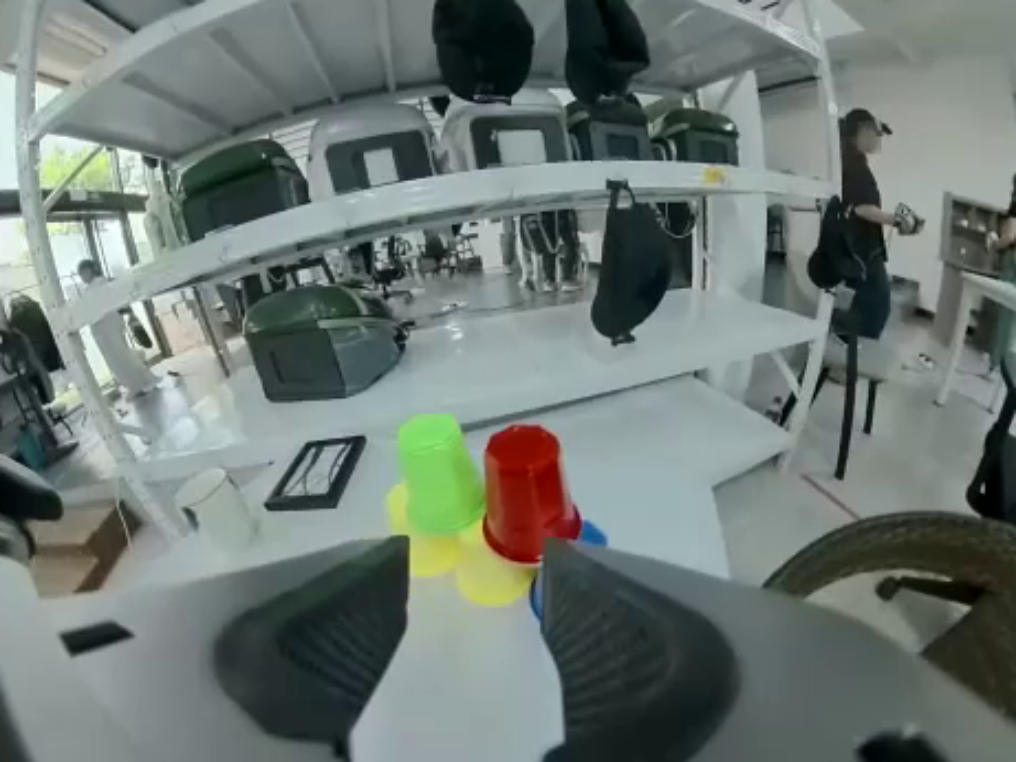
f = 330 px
Q1. teleop here, will the red cup near 525,485 fit between the pads at 7 cm open?
A1. yep

Q2. How much distance separates the camera from the green cup near 441,479 (centimetres)?
A2. approx. 23.6 cm

Q3. Can you tell how far the red cup near 525,485 is from the camera (centimetres)?
A3. approx. 19.2 cm

Q4. how far apart the red cup near 525,485 and the green cup near 441,479
In centimetres, please.
A4. approx. 7.1 cm

